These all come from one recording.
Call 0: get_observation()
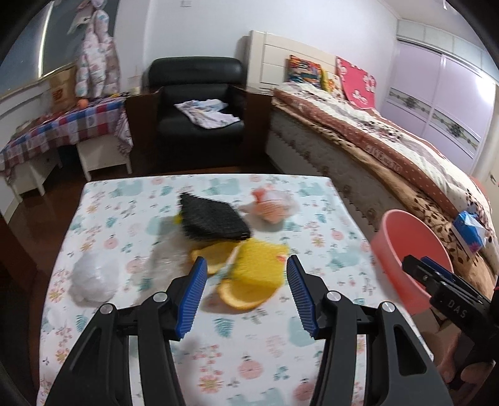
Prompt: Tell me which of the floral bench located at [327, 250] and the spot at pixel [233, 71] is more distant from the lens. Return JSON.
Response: {"value": "spot at pixel [233, 71]"}

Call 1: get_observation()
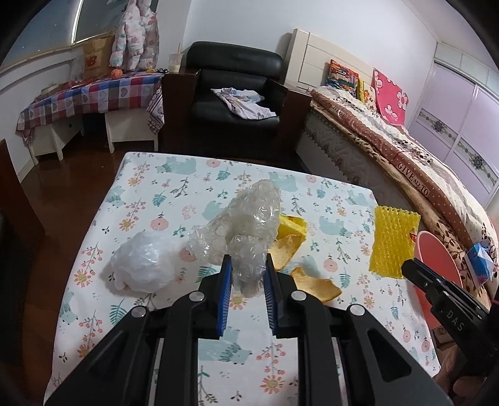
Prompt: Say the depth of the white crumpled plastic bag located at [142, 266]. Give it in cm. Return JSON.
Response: {"value_cm": 13.7}

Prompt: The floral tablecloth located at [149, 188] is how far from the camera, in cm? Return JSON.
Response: {"value_cm": 25.9}

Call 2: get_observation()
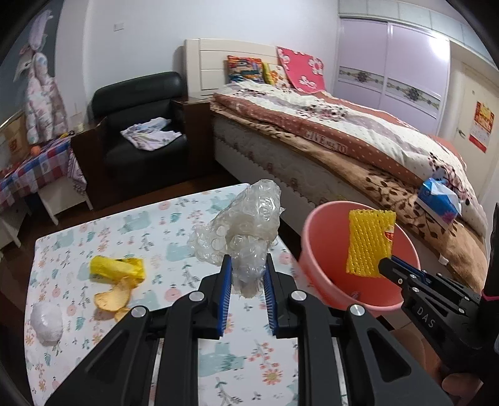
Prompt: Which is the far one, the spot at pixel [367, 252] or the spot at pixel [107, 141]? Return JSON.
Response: {"value": "spot at pixel [107, 141]"}

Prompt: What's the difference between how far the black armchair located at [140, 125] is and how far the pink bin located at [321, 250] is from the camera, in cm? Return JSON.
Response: {"value_cm": 71.2}

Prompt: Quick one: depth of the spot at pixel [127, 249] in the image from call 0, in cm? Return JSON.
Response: {"value_cm": 22.1}

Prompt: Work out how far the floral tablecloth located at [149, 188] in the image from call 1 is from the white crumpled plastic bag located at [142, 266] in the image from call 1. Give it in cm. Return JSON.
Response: {"value_cm": 15.8}

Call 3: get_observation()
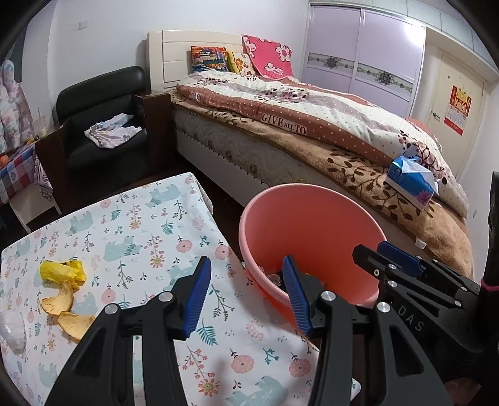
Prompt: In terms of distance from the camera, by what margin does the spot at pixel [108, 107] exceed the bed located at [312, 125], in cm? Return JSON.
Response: {"value_cm": 48.4}

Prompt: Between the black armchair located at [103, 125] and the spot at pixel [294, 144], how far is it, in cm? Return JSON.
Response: {"value_cm": 119.6}

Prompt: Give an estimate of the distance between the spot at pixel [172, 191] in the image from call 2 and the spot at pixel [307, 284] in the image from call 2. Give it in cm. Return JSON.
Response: {"value_cm": 115.3}

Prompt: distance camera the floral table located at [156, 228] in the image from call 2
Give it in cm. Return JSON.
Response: {"value_cm": 30.9}

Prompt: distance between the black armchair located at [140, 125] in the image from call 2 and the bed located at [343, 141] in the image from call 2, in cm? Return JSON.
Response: {"value_cm": 124.3}

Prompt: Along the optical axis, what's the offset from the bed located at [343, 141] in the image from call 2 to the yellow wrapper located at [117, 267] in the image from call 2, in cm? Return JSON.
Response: {"value_cm": -33.5}

